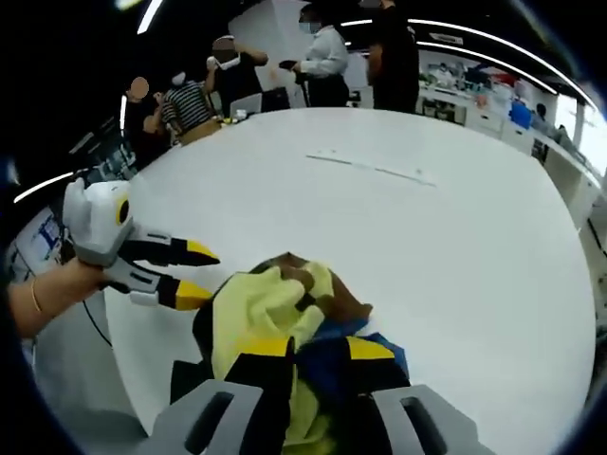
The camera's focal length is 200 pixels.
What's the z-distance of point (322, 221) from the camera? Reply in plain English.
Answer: Measured from the camera, point (322, 221) is 28.0cm away.
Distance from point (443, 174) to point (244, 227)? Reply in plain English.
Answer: Measured in 3D, the distance from point (244, 227) to point (443, 174) is 37.8cm.
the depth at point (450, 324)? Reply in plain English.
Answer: The z-distance from the camera to point (450, 324) is 15.3cm.
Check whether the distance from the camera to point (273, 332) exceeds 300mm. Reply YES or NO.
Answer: NO
